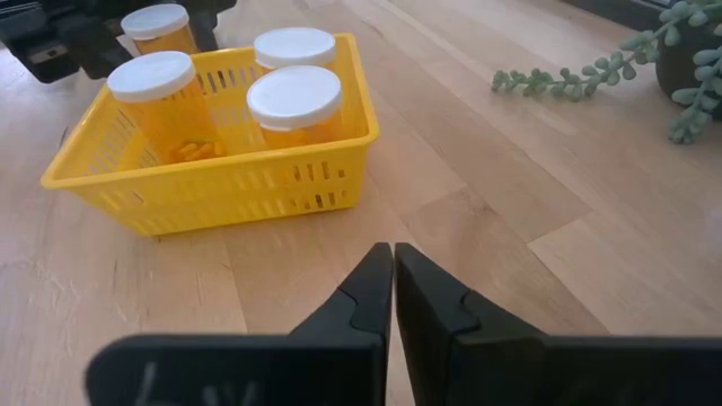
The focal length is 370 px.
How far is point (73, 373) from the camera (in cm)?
16.3
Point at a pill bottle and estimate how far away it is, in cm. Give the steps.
Position in the image: (153, 85)
Opposite edges: (136, 123), (203, 97)
Size in pixels = √((203 − 136)² + (123 − 97)²) = 72 px
Physical size ≈ 3.9 cm
Depth = focal length × physical size ÷ size in pixels = 370 × 3.9 ÷ 72 = 20.0 cm
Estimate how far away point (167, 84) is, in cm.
19.3
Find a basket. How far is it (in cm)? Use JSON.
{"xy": [256, 185], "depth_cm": 18.5}
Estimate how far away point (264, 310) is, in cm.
17.6
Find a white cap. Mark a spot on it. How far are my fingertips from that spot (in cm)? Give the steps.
Where the fingertips would meet: at (395, 265), depth ≈ 10.9 cm
White cap: at (295, 95), depth ≈ 17.6 cm
Ahead = object depth − fingertip depth = 17.6 − 10.9 = 6.7 cm
Right of the fingertips ≈ -4.2 cm
Down from the fingertips ≈ -7.0 cm
Straight-line distance = √(ahead² + right² + down²) = √(6.7² + (-4.2)² + (-7.0)²) = 10.6 cm
